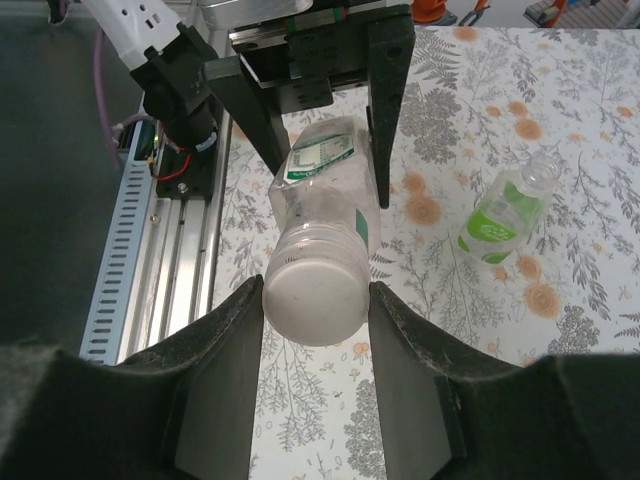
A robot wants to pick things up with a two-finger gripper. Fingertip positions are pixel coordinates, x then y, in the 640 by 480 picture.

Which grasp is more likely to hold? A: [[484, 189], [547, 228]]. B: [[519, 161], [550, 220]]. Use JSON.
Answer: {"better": "B", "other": "slips"}

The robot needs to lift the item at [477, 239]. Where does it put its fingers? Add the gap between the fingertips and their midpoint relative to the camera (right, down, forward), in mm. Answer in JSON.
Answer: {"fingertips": [[494, 173], [564, 202]], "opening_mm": 67, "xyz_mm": [193, -47, 365]}

